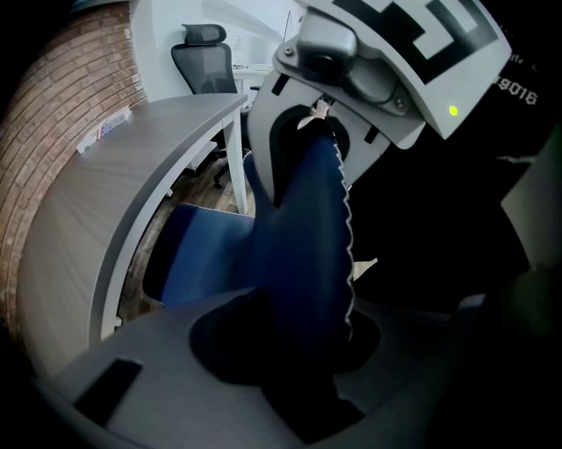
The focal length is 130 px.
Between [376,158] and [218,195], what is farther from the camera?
[218,195]

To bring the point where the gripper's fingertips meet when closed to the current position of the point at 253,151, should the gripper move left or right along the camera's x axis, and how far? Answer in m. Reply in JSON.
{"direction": "left", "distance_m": 0.030}

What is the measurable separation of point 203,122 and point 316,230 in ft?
1.07

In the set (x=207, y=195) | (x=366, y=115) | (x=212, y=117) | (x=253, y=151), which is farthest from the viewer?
(x=207, y=195)

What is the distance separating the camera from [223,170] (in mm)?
988

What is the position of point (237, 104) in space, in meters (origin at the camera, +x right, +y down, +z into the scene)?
(-0.136, -0.368, 0.312)

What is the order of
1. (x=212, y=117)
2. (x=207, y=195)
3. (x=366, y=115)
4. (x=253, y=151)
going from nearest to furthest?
(x=366, y=115) → (x=253, y=151) → (x=212, y=117) → (x=207, y=195)

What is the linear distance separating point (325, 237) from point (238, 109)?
515 millimetres

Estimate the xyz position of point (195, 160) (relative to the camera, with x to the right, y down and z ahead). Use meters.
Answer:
(-0.724, -0.531, 0.931)

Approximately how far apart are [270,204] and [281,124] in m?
0.08

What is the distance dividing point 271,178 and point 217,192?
41.50 inches

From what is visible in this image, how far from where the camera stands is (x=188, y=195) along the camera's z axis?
0.95m

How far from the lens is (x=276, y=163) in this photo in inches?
3.91

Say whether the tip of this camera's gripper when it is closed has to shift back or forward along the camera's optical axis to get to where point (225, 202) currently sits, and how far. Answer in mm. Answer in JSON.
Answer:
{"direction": "forward", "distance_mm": 864}

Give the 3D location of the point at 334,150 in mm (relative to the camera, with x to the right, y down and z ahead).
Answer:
(43, -61, 97)

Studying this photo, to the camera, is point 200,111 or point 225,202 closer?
point 200,111

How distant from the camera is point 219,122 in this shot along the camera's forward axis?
0.955 ft

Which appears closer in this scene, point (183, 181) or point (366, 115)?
point (366, 115)

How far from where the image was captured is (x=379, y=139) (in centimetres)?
6.8

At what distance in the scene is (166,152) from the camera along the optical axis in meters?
0.17

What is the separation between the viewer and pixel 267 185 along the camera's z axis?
0.11m

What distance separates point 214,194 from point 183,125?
0.84 m

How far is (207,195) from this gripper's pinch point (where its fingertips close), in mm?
1089

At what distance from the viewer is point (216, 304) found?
6.9 cm

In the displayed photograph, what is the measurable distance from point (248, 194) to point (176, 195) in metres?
0.62

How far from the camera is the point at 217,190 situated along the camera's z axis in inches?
39.68

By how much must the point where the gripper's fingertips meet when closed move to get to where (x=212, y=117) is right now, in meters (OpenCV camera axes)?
(-0.169, -0.300, 0.126)
